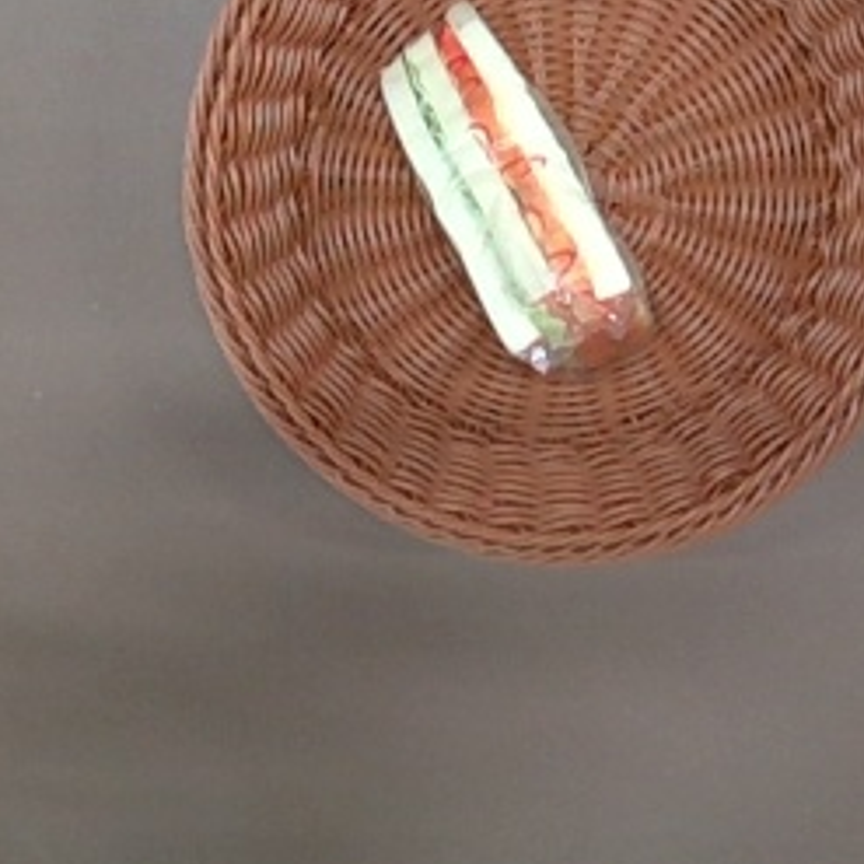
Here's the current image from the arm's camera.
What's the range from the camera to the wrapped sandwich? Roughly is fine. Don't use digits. Forty-eight centimetres
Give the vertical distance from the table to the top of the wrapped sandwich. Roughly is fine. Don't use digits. Thirteen centimetres
